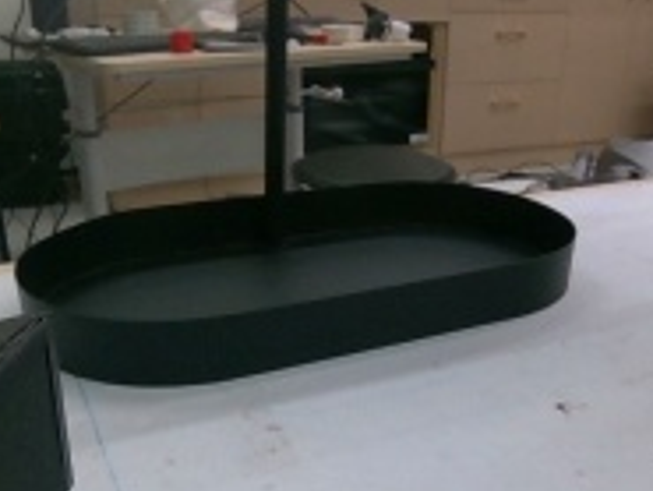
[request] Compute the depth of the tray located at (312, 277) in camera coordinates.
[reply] 0.426 meters
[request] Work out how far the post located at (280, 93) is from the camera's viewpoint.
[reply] 0.438 meters
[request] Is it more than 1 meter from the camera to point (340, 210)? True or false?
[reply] false
